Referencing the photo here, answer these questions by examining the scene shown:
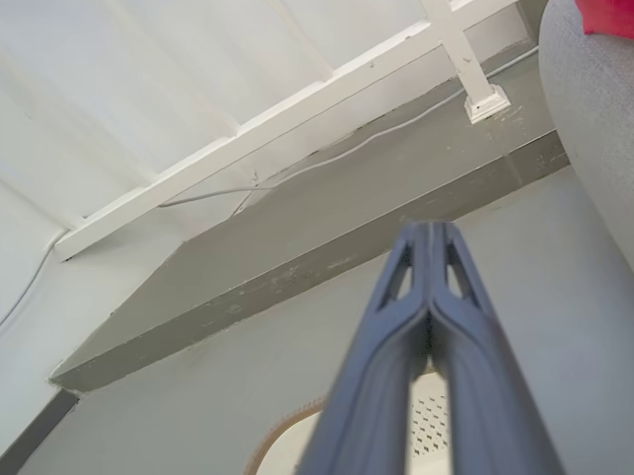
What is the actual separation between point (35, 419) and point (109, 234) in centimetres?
43.3

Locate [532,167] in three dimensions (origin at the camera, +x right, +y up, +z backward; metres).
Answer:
(0.334, 0.108, -0.702)

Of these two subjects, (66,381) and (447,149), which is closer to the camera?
(447,149)

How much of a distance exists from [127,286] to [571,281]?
94.3 cm

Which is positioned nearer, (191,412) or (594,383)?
(594,383)

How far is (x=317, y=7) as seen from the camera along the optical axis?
37.44 inches

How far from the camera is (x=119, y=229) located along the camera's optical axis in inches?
44.37

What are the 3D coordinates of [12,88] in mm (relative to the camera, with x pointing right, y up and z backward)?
(-552, 276, -967)

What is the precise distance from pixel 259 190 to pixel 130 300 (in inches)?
14.35

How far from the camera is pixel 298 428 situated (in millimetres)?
526

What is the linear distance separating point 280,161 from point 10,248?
0.545 meters

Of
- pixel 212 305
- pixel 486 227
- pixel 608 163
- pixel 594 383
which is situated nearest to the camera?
pixel 608 163

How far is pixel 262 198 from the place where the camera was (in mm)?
1106

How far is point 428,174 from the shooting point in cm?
78.0

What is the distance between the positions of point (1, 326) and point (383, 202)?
78.5cm

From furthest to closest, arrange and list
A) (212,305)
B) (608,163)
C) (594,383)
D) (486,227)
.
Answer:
(212,305), (486,227), (594,383), (608,163)

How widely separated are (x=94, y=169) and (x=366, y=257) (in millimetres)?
607

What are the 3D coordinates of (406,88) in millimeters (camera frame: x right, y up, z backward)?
(190, 321, -1003)

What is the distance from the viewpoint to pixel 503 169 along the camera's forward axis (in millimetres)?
711

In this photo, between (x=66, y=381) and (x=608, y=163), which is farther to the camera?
(x=66, y=381)

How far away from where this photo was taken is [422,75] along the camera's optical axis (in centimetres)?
97.9

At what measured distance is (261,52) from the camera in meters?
1.028

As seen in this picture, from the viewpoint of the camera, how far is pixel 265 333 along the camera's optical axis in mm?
906
